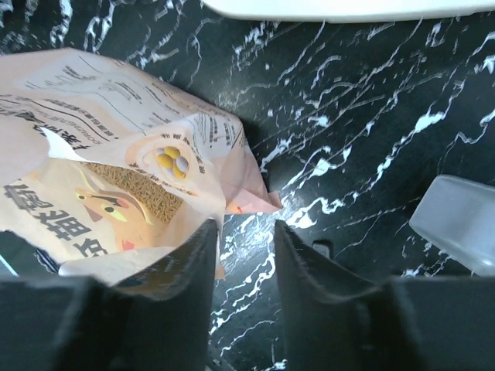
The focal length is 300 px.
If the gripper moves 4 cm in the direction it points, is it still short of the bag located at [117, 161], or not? no
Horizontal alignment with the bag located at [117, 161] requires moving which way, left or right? left
